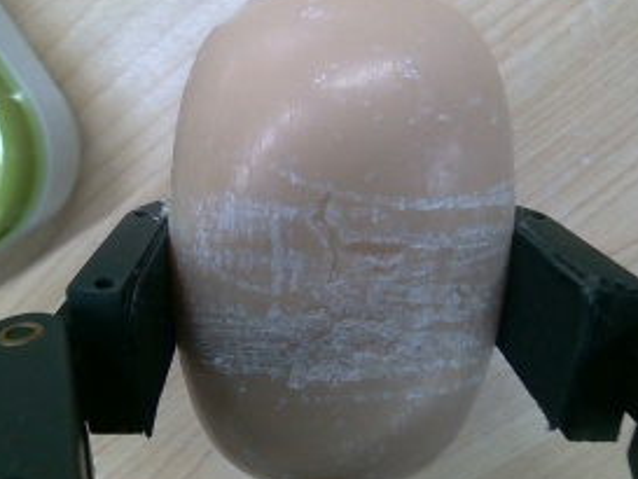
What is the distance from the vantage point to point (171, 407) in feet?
0.478

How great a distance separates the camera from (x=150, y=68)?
12.3cm

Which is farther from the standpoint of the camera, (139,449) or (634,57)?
(139,449)

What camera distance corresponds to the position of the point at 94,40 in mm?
121

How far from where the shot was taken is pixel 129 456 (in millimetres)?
149

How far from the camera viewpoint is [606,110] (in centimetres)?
13.1

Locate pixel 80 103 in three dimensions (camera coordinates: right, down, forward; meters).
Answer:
(-0.061, -0.035, 0.125)

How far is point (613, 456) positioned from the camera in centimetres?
15.6

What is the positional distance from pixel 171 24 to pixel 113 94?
2.3 centimetres

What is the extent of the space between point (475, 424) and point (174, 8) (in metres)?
0.139

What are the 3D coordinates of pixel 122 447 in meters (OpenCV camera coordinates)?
(-0.059, 0.062, 0.149)

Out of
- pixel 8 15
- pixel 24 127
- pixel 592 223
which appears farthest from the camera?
pixel 592 223

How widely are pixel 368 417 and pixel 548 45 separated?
10.1cm

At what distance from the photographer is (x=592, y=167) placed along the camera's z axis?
5.28 inches

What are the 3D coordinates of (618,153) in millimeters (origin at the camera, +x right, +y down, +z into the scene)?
(76, -22, 134)

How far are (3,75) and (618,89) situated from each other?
0.141 meters

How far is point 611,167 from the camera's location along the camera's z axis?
135 millimetres

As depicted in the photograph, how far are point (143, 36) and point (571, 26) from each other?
0.341 ft

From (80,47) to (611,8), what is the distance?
129mm

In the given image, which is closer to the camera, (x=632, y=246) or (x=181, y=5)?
(x=181, y=5)

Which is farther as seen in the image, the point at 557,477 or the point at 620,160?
the point at 557,477

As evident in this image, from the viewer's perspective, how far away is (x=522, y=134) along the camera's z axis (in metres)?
0.131

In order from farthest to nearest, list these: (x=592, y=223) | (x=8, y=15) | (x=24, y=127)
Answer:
(x=592, y=223)
(x=8, y=15)
(x=24, y=127)
